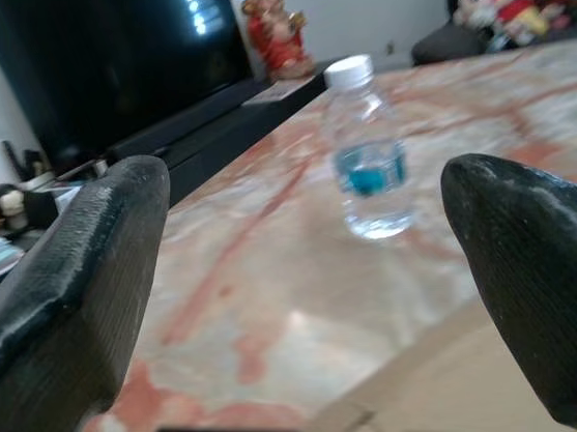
<question>Measure longest side of the bottle.</question>
<answer>135 millimetres</answer>
<question>the bottle, width</question>
<answer>48 millimetres</answer>
